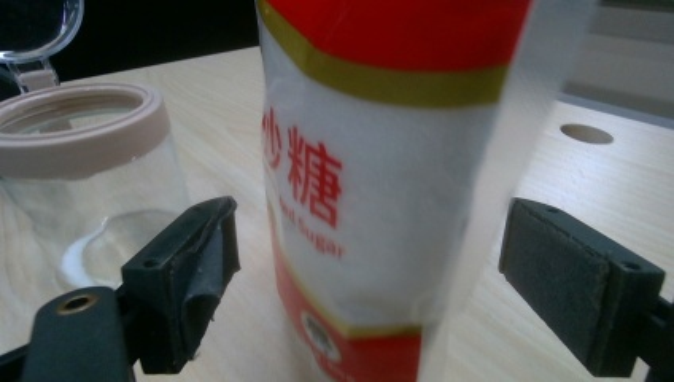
Give the pixel coordinates of the sugar bag. If it isn't there, say 'n/a'. Answer: (382, 159)
